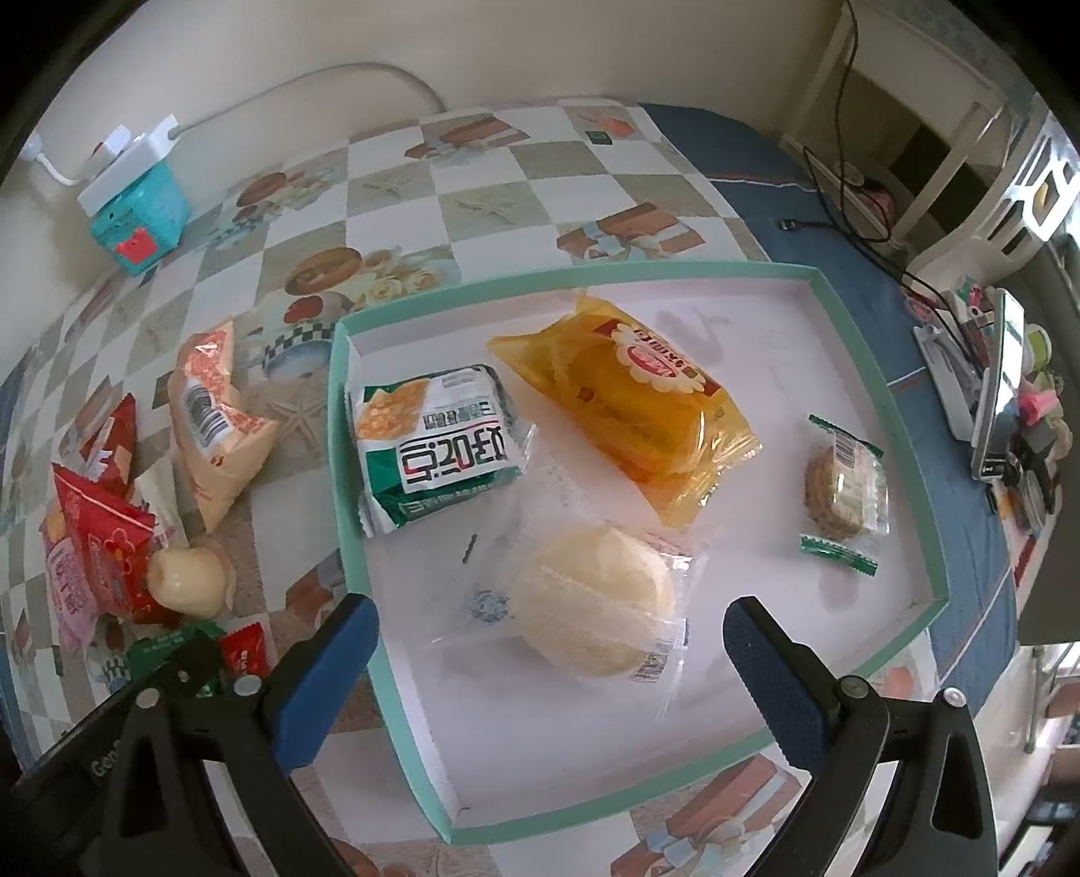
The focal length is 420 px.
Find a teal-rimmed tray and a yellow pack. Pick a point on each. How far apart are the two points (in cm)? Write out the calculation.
Teal-rimmed tray: pixel (341, 450), depth: about 15.0 cm
Yellow pack: pixel (627, 404), depth: about 15.0 cm
Gap in the image plane: about 11.2 cm
Depth gap = 15.0 - 15.0 = 0.0 cm
Total distance = sqrt(gap in the image plane^2 + depth gap^2) = sqrt(11.2^2 + 0.0^2) = 11.2 cm
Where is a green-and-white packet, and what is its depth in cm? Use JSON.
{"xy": [439, 446], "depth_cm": 15.1}
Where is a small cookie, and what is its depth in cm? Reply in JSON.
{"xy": [843, 493], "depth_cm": 16.6}
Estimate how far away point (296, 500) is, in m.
0.169
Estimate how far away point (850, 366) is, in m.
0.206
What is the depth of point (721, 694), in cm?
15.7
